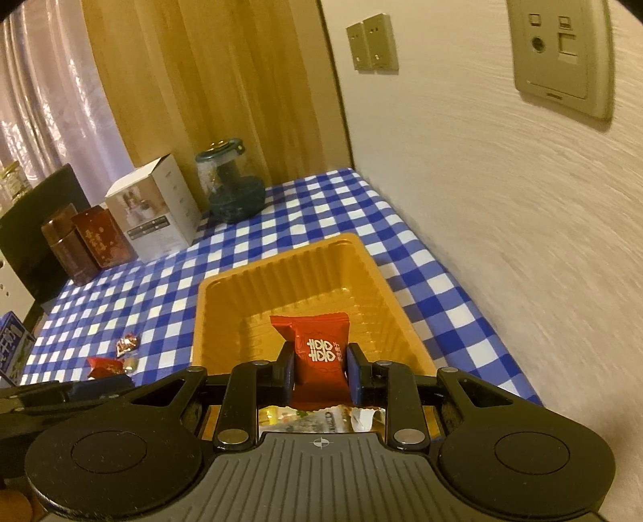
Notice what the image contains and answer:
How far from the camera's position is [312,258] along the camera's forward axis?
1.257ft

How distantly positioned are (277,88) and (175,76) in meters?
0.23

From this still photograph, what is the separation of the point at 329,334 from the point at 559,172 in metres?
0.19

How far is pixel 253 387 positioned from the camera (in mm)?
79

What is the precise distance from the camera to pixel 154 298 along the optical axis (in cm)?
49.3

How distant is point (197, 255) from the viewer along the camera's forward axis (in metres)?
0.56

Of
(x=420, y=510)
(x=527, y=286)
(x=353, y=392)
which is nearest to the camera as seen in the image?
(x=420, y=510)

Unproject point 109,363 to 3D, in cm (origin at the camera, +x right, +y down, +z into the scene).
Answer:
(-31.5, 12.7, 35.6)

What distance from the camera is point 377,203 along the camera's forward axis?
0.55 m

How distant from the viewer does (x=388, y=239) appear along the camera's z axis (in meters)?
0.46

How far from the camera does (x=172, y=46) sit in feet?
1.42

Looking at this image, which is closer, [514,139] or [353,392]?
[353,392]

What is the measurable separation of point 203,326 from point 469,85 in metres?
0.37

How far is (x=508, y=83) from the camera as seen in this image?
15.9 centimetres

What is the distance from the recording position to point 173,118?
21.26 inches

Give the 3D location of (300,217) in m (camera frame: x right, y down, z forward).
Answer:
(-0.038, -0.119, 0.575)

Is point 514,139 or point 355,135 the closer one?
point 514,139

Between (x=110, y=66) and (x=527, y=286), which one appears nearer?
(x=527, y=286)

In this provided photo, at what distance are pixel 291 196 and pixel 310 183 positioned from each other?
64mm

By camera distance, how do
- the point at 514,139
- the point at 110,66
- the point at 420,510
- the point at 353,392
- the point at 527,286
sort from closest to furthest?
1. the point at 420,510
2. the point at 353,392
3. the point at 514,139
4. the point at 527,286
5. the point at 110,66

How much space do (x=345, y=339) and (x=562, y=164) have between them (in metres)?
0.19

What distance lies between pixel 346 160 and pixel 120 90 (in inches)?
22.76

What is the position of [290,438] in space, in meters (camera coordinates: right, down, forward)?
(-0.006, 0.034, 0.057)
